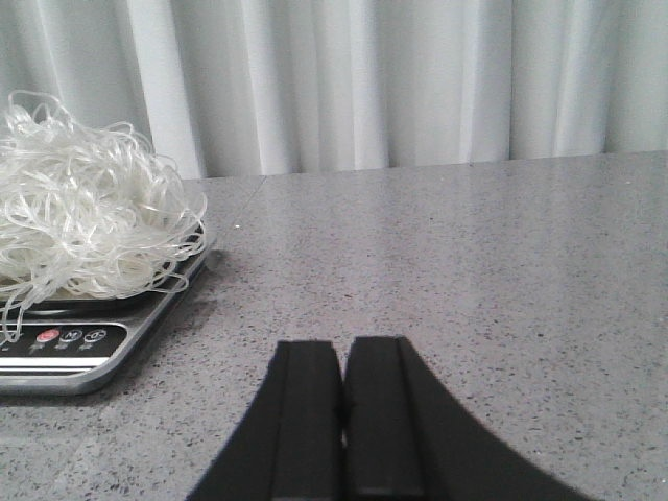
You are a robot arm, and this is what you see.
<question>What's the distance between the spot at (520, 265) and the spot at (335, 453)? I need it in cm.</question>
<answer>Roughly 35.0cm</answer>
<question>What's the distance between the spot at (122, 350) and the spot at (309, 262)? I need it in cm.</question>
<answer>Roughly 17.6cm</answer>
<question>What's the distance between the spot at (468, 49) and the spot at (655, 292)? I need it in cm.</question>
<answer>Roughly 41.4cm</answer>
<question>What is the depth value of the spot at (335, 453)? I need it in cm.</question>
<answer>Roughly 7.4cm</answer>
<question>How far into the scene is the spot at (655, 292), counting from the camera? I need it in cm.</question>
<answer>Roughly 34.0cm</answer>
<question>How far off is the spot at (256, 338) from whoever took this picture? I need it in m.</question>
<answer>Roughly 0.325m</answer>
